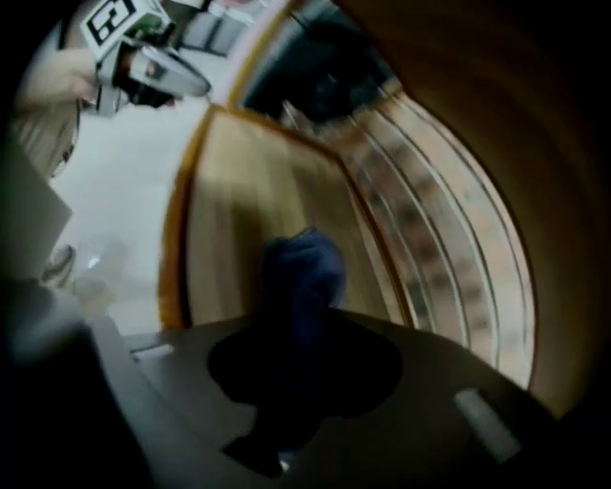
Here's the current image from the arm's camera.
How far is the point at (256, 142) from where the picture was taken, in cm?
The depth is 17.2 cm.
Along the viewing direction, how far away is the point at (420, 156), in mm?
It's roughly 229 mm from the lens.
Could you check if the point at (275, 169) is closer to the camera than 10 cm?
No
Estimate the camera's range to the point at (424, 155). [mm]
Around 222 mm.
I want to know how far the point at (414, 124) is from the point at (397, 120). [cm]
roughly 4.6 cm
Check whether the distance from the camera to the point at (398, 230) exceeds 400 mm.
No
